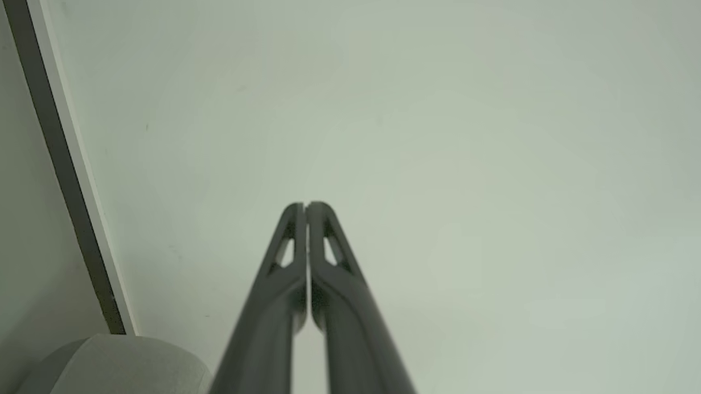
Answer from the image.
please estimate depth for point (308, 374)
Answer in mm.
~977 mm
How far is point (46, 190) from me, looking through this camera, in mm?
~659 mm
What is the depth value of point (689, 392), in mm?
~1149 mm
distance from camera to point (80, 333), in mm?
~784 mm
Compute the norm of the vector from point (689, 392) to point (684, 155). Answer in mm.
~794 mm
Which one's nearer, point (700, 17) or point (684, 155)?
point (700, 17)
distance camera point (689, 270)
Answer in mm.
~904 mm
